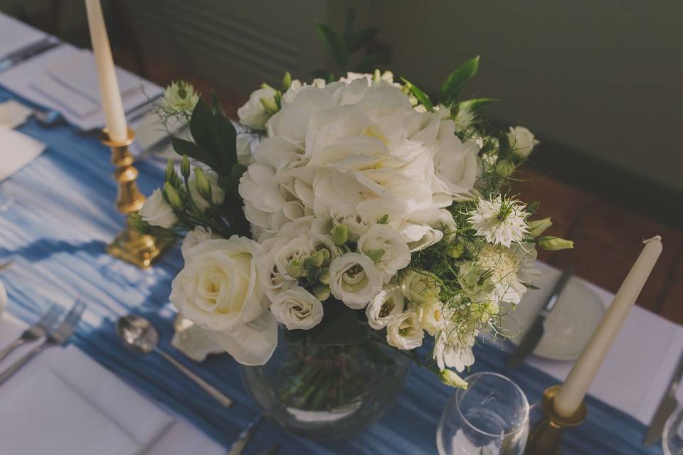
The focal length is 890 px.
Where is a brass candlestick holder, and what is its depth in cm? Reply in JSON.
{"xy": [127, 206], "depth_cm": 93.5}
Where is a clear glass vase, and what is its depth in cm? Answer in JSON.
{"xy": [326, 386], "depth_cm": 76.9}
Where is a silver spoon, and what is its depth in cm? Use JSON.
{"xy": [150, 343], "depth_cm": 85.3}
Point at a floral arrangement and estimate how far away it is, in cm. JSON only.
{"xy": [347, 217], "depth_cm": 61.0}
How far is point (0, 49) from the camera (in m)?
1.195
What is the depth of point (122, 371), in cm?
83.7
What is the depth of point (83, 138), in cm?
107.6
